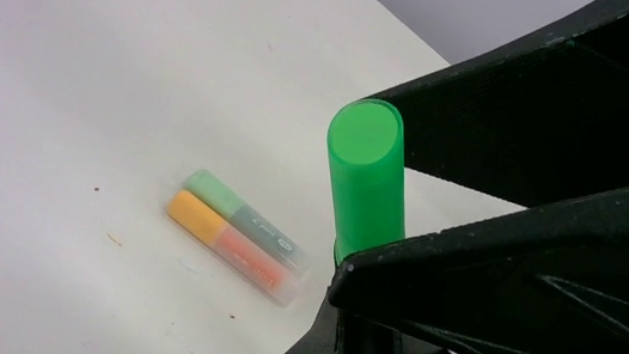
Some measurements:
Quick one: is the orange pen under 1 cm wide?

no

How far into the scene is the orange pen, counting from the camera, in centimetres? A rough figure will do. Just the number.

35

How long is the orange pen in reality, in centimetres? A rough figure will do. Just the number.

12

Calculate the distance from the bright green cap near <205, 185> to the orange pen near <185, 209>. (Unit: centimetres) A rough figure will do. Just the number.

3

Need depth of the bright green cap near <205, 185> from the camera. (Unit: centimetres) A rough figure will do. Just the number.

37

